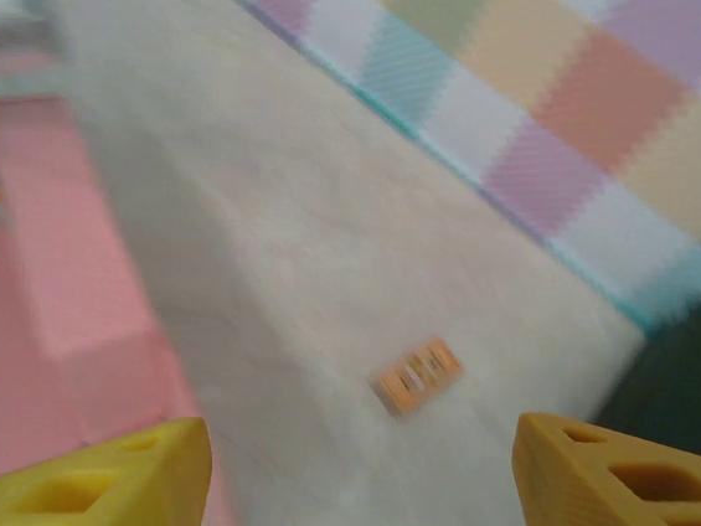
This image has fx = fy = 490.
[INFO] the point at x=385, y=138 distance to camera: 478 millimetres
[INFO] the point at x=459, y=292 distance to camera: 396 millimetres
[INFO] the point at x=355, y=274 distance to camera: 375 millimetres
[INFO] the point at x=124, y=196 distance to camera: 354 millimetres
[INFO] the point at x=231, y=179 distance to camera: 392 millimetres
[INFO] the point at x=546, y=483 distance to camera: 80 millimetres
